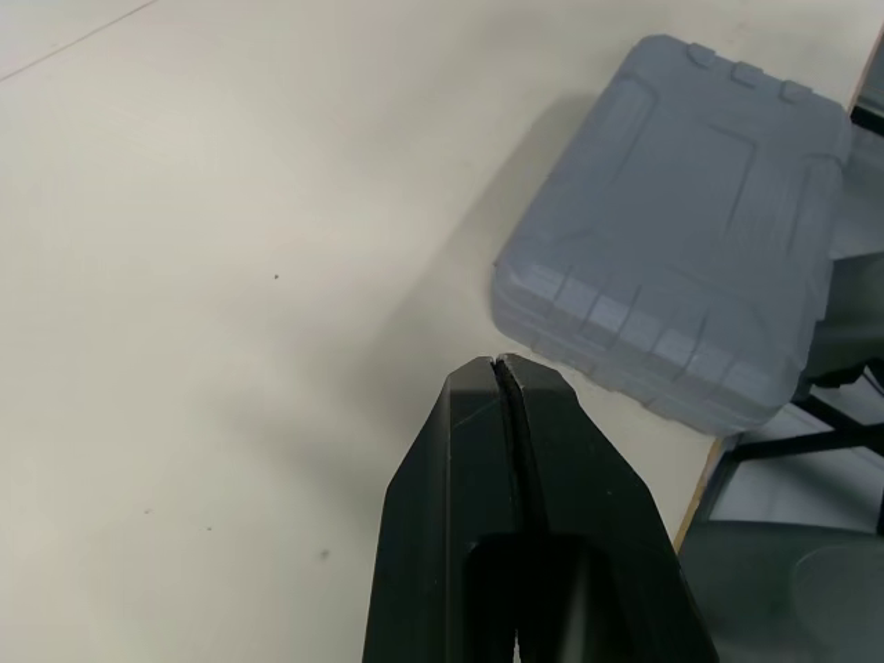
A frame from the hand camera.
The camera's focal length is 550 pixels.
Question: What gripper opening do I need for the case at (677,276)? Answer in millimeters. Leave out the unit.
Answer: 119

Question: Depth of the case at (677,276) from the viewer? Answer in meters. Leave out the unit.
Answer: 0.206

